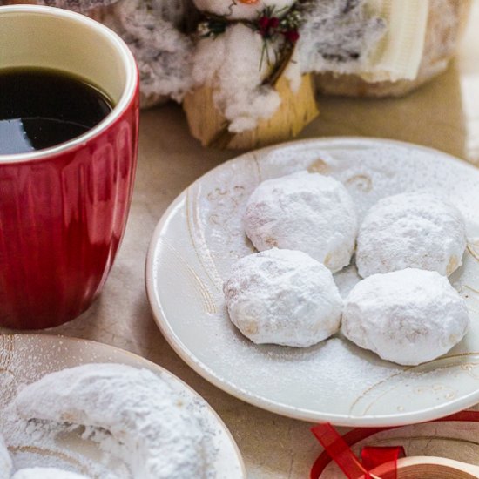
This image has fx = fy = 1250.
### what is distance of the round powdered cookie near [405, 315] to the camera
In inches, please.
18.0

### Determine whether the round powdered cookie near [405, 315] is narrower than 0.73 inches. (yes/no)
No

